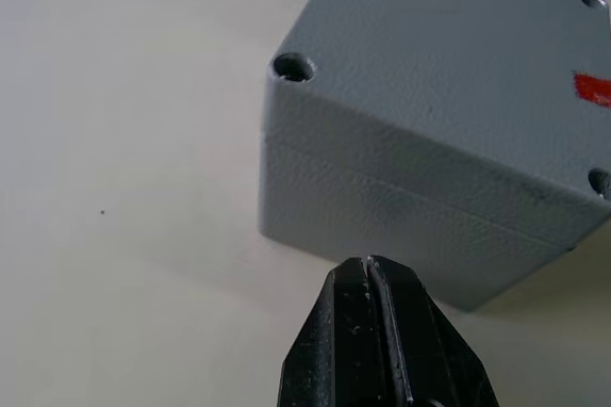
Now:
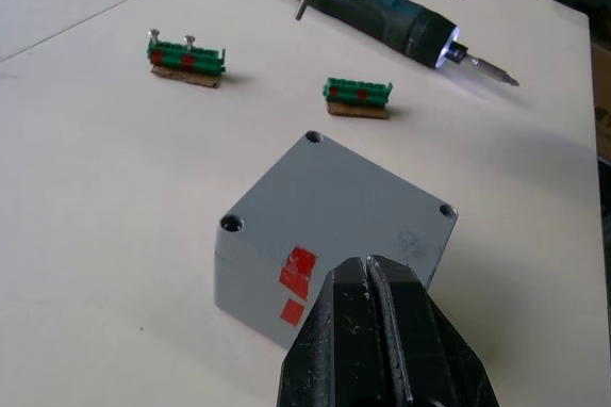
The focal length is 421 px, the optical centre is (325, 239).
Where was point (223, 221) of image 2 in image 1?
moved
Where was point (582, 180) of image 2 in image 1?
out of view
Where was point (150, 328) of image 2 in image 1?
[111, 221]
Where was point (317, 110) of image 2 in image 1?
out of view
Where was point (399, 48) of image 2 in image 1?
out of view
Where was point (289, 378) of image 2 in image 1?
on the gripper
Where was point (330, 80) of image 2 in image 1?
out of view
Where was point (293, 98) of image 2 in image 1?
out of view
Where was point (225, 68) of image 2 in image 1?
out of view
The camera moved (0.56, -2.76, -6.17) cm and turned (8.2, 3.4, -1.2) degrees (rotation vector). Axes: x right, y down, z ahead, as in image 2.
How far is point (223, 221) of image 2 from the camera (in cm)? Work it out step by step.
In image 1: it moved, so can't triangulate
Estimated depth ≈ 15.3 cm
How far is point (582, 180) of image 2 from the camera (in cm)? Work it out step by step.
In image 1: out of view, so can't triangulate
Estimated depth ≈ 33.0 cm
